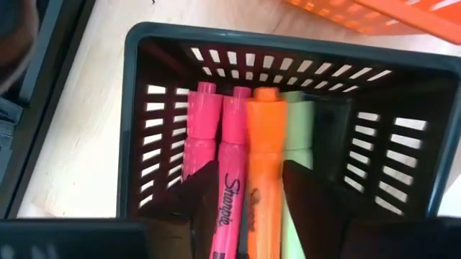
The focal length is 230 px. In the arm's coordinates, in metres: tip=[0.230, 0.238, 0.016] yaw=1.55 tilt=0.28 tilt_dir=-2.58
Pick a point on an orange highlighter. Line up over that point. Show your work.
Orange highlighter: pixel (264, 154)
Going straight down, the gripper lands at: (253, 172)
Gap right in the image ≈ 0.005 m
Gap up in the image ≈ 0.010 m
Image right, in the arm's axes = (cos(yaw), sin(yaw)) = (cos(1.55), sin(1.55)) = (0.021, 1.000)
Image up, in the arm's axes = (-sin(yaw), cos(yaw)) = (-1.000, 0.021)
Move = gap right × image right + gap up × image up = 0.005 × (0.021, 1.000) + 0.010 × (-1.000, 0.021) = (-0.010, 0.005) m
New position = tip + move = (0.230, 0.238) + (-0.010, 0.005) = (0.220, 0.243) m
Length of the move = √((-0.010)² + 0.005²) = 0.011 m
Lined up before the move (within 0.02 m)? 0.011 < 0.02, so yes
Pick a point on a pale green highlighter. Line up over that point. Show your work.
Pale green highlighter: pixel (299, 129)
Going straight down, the gripper lands at: (253, 172)
Gap right in the image ≈ 0.020 m
Gap up in the image ≈ 0.019 m
Image right, in the arm's axes = (cos(yaw), sin(yaw)) = (cos(1.55), sin(1.55)) = (0.021, 1.000)
Image up, in the arm's axes = (-sin(yaw), cos(yaw)) = (-1.000, 0.021)
Move = gap right × image right + gap up × image up = 0.020 × (0.021, 1.000) + 0.019 × (-1.000, 0.021) = (-0.019, 0.020) m
New position = tip + move = (0.230, 0.238) + (-0.019, 0.020) = (0.211, 0.258) m
Length of the move = √((-0.019)² + 0.020²) = 0.028 m
Lined up before the move (within 0.02 m)? 0.028 ≥ 0.02, so no
